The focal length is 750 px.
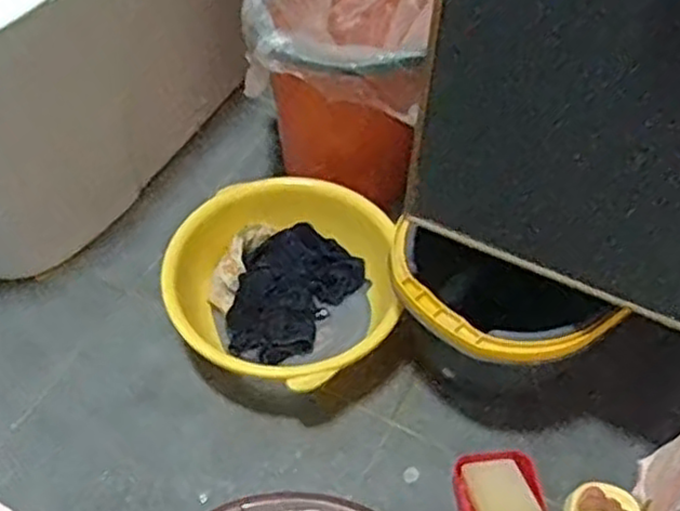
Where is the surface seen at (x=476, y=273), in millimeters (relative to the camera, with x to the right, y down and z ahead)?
(186, 26, 1058)

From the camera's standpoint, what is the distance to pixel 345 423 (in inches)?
34.61

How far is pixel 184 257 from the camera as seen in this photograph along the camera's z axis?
91.3 cm

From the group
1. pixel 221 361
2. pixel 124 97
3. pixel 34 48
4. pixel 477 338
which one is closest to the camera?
pixel 477 338

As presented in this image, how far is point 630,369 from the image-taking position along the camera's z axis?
84.6cm

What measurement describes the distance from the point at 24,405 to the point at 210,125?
496 millimetres

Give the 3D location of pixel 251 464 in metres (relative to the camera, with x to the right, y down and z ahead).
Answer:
(-0.105, 0.247, 0.859)

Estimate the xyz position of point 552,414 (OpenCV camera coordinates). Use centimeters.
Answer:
(25.4, 19.2, 91.3)

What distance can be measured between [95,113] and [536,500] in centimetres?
74.7

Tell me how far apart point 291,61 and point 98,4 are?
0.300m

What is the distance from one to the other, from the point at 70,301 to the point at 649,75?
0.741 metres

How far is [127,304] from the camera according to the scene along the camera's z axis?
99.2 cm

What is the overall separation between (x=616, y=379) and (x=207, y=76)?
2.264 feet

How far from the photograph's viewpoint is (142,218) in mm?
1096

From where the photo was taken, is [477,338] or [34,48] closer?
[477,338]

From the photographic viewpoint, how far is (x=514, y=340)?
757mm

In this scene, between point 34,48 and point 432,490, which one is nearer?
point 432,490

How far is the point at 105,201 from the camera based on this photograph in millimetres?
1061

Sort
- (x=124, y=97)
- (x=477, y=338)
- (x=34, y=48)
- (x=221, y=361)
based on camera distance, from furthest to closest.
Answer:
(x=124, y=97) → (x=34, y=48) → (x=221, y=361) → (x=477, y=338)

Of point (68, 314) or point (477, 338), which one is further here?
point (68, 314)

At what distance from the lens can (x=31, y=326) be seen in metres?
0.974

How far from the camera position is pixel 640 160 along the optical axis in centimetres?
64.3

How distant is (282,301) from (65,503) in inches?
14.35
